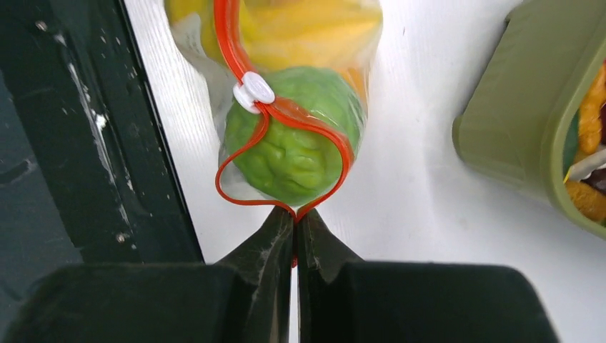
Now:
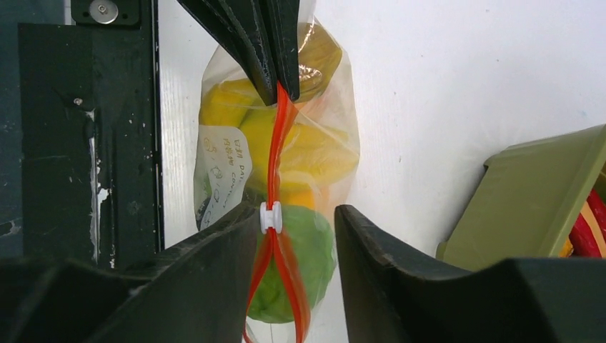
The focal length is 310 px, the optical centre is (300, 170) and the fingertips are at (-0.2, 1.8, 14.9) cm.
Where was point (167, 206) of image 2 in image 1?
[166, 122]
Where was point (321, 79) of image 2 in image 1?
out of view
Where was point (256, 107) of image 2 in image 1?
out of view
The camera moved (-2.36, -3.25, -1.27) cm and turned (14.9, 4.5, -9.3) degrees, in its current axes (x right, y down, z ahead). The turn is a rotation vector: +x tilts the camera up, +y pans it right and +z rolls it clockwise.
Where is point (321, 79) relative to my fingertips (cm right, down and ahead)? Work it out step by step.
In image 1: out of view, so can't triangulate
Depth by eye ≈ 17.2 cm
Right of the camera = (x - centre x) * depth / focal length = (321 - 300) * 17.2 / 310 = 1.2 cm
Down from the camera = (y - centre y) * depth / focal length = (79 - 170) * 17.2 / 310 = -5.0 cm
Offset = (right, down, depth) - fingertips = (1.2, -5.0, 17.2) - (-0.2, 1.8, 14.9) = (1.4, -6.8, 2.3) cm
Is that point where the fingertips would close? no
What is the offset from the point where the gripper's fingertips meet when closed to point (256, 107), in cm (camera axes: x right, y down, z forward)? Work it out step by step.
In image 1: out of view, so can't triangulate
Depth by eye ≈ 16.1 cm
Right of the camera = (x - centre x) * depth / focal length = (256 - 300) * 16.1 / 310 = -2.3 cm
Down from the camera = (y - centre y) * depth / focal length = (107 - 170) * 16.1 / 310 = -3.3 cm
Offset = (right, down, depth) - fingertips = (-2.3, -3.3, 16.1) - (-0.2, 1.8, 14.9) = (-2.1, -5.1, 1.2) cm
Is that point where the fingertips would close? no
